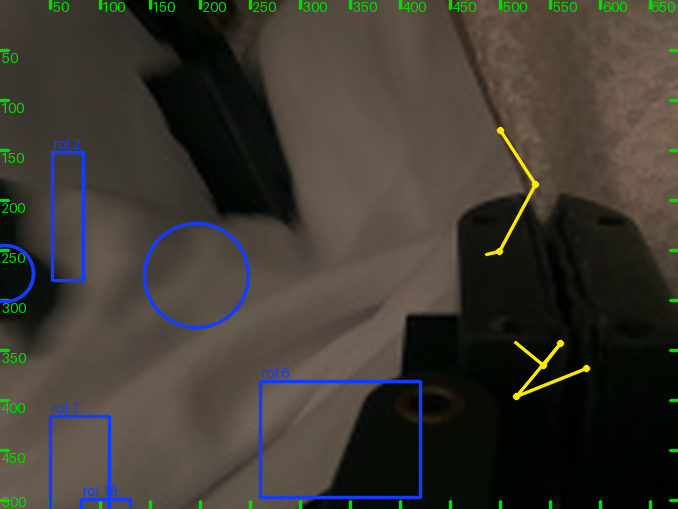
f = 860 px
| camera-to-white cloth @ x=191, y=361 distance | 7.5 inches |
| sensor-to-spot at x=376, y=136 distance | 7.4 inches |
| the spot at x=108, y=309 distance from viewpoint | 7.6 inches |
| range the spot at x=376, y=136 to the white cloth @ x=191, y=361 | 2.5 inches |
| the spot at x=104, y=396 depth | 8.0 inches |
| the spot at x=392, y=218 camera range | 7.5 inches |
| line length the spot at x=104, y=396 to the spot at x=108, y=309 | 0.9 inches |
